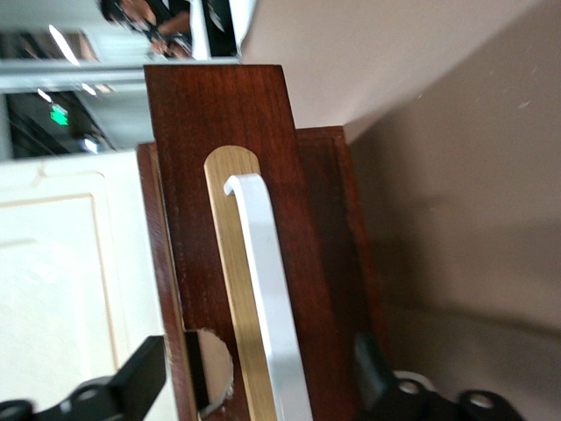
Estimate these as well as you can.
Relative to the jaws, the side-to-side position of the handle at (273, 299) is 0.3 inches to the right.
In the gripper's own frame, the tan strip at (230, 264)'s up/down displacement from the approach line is 1.2 inches up.
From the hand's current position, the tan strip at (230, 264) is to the left.
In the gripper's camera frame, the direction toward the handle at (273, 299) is up.
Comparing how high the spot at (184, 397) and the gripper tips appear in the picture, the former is lower.
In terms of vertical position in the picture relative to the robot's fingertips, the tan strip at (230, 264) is further up.
